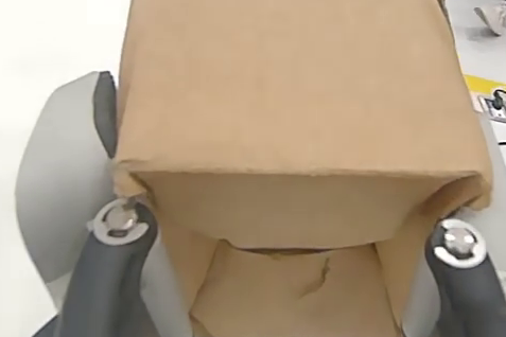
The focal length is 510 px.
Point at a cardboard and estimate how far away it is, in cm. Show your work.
Location: (298, 130)
Edge pixels: (119, 130), (488, 154)
Size in the image = √((488 - 119)² + (154 - 130)²) = 370 px
Physical size ≈ 7.0 cm
Distance from the camera = focal length × physical size / size in the image = 510 × 7.0 / 370 = 9.6 cm
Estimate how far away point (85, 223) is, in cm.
9.5
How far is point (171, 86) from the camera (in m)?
0.100
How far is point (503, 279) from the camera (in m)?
0.089
